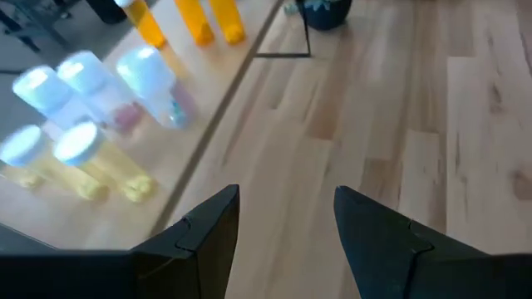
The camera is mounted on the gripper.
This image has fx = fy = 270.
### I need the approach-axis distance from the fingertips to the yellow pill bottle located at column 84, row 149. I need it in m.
0.039 meters

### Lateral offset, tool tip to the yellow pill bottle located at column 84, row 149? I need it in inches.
left: 4.3 inches

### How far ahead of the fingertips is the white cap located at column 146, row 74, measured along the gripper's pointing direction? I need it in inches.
3.6 inches

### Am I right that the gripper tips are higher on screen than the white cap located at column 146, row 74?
no

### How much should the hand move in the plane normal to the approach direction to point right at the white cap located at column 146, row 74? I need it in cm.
left: 9.3 centimeters; up: 4.3 centimeters

